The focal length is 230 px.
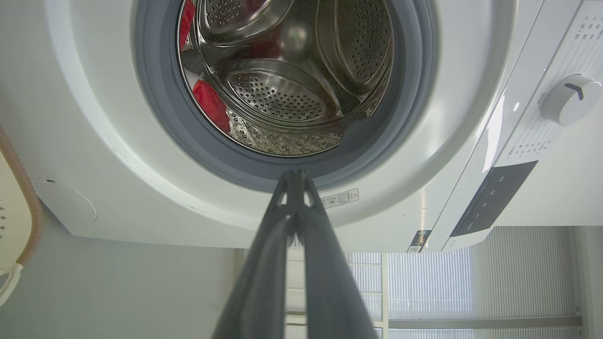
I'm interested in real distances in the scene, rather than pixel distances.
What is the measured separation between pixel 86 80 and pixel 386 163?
40.2cm

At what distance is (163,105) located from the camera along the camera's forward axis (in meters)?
0.299

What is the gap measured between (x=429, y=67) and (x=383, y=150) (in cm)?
11.4

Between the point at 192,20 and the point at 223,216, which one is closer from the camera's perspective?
the point at 192,20

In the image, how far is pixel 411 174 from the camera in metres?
0.331

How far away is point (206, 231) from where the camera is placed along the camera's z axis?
405mm

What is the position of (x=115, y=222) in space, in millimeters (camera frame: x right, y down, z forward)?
(-338, 108, 413)

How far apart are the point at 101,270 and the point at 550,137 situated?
92.1 centimetres

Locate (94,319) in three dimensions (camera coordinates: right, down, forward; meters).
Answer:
(-0.498, 0.378, 0.528)

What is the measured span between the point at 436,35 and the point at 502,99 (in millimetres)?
109

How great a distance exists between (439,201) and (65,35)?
51.6 cm

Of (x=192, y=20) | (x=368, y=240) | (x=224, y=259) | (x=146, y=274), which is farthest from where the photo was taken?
(x=224, y=259)

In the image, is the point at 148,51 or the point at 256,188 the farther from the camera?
the point at 256,188

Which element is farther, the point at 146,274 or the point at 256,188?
the point at 146,274

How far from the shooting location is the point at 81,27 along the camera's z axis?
24.4cm

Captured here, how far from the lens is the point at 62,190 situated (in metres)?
0.378

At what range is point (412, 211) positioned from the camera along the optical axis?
351 mm

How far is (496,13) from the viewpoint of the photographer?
21.3 cm

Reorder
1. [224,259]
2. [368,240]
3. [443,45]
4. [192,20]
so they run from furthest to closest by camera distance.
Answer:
[224,259]
[368,240]
[192,20]
[443,45]

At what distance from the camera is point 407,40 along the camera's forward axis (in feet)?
0.781

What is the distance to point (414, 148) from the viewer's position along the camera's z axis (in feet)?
1.017

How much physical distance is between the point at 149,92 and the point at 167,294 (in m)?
0.830

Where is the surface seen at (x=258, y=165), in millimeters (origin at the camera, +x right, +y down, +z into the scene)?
(-71, 5, 393)
